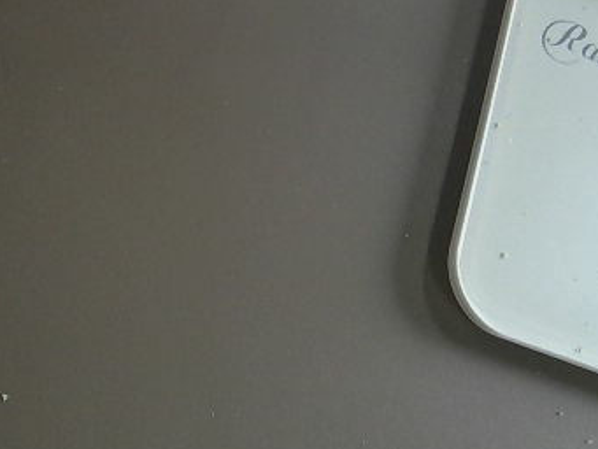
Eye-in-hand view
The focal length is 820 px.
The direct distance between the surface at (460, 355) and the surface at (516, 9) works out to 7.4 inches.
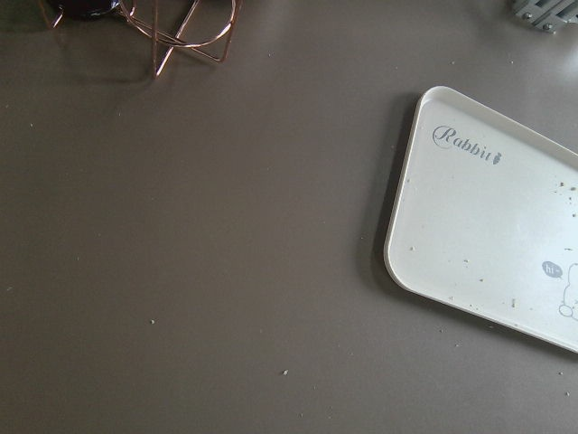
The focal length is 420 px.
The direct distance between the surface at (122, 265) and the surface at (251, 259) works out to 3.9 inches.
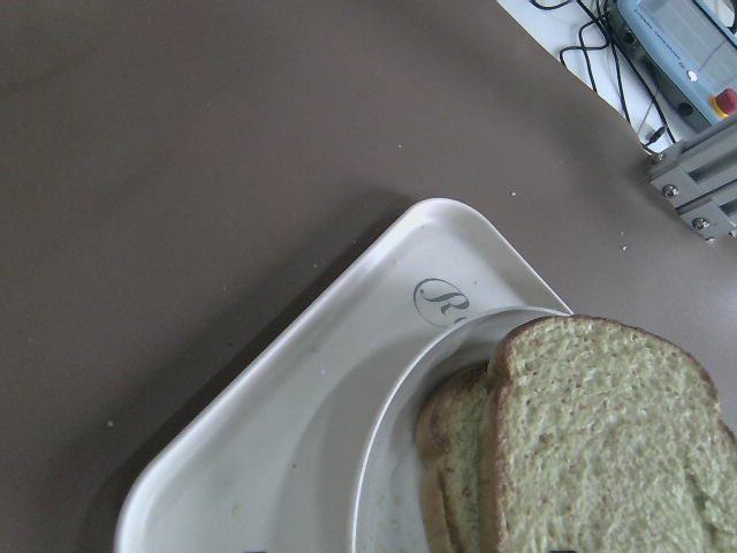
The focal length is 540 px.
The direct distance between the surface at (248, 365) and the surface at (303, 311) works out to 1.3 inches.
